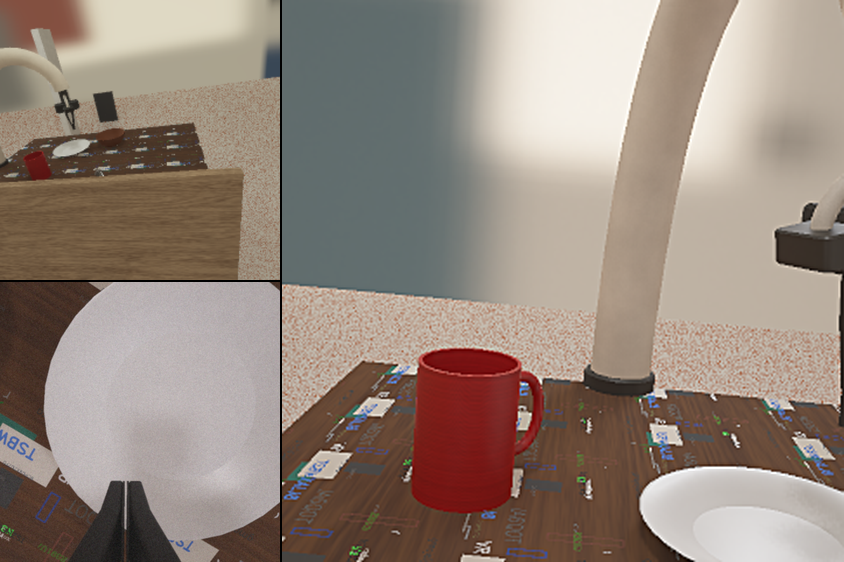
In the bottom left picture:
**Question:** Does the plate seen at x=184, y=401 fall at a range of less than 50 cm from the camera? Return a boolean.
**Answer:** True

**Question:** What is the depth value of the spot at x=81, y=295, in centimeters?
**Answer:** 20.8 cm

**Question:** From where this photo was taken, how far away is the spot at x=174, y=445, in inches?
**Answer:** 9.0 in

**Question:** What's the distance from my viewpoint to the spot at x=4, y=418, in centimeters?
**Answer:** 22.3 cm

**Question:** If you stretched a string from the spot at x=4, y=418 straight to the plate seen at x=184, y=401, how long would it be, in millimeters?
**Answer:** 142 mm

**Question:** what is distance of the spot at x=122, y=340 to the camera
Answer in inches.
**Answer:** 8.2 in

